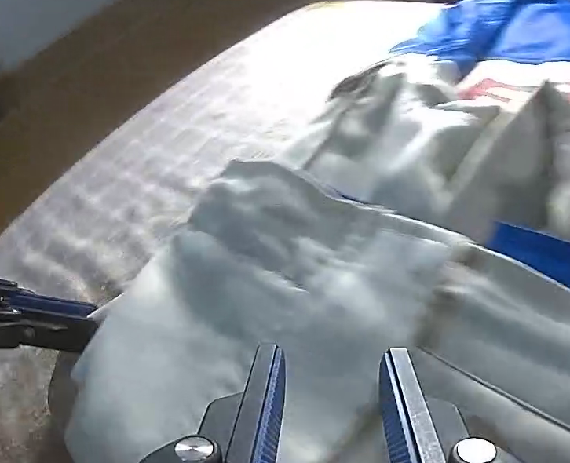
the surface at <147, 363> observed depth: 216 mm
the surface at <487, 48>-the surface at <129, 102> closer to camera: The surface at <487, 48>
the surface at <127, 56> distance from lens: 1674 mm
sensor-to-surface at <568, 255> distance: 185 mm
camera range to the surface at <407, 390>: 97 mm
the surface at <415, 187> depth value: 241 mm
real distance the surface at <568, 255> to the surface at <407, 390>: 133 mm
